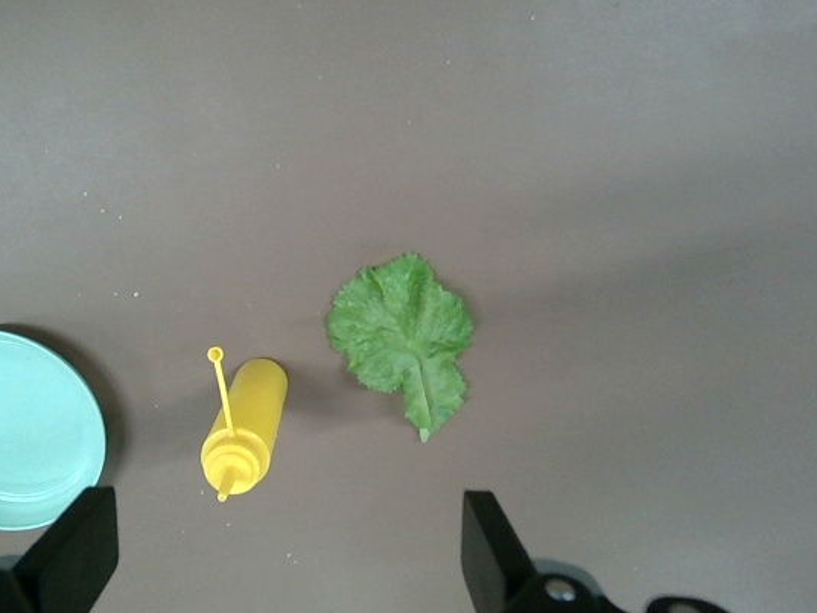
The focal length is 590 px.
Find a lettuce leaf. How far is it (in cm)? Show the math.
Position in the image: (399, 326)
Endpoints: (352, 281), (465, 394)
Apparent size = √((465 − 352)² + (394 − 281)²) = 160 px
Physical size ≈ 14.4 cm
Distance = focal length × physical size / apparent size = 590 × 14.4 / 160 = 53.1 cm
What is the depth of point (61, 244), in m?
0.510
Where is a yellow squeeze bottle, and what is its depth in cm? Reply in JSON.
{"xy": [236, 451], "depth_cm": 39.0}
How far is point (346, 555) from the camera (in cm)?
57.9
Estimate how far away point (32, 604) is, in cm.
11.0
